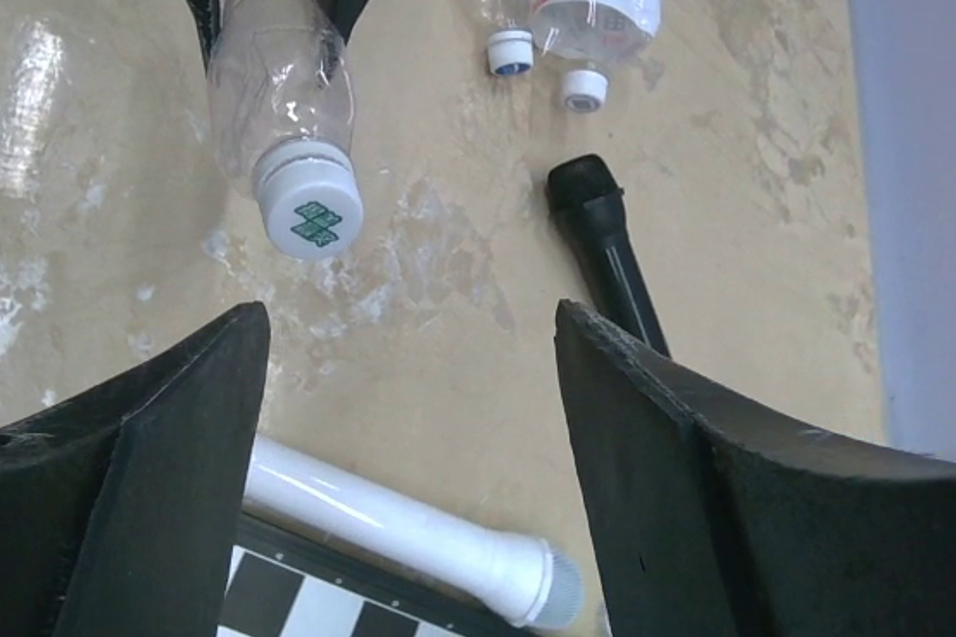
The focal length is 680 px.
**Euclidean distance, fingertips → the white tube in mm?**
The distance separating the white tube from the fingertips is 284 millimetres.

**Euclidean distance, fingertips → the white cap near (306, 187) in mm?**
The distance separating the white cap near (306, 187) from the fingertips is 59 millimetres.

**Euclidean distance, fingertips → the bottle near (278, 78) in mm?**
The distance separating the bottle near (278, 78) from the fingertips is 104 millimetres.

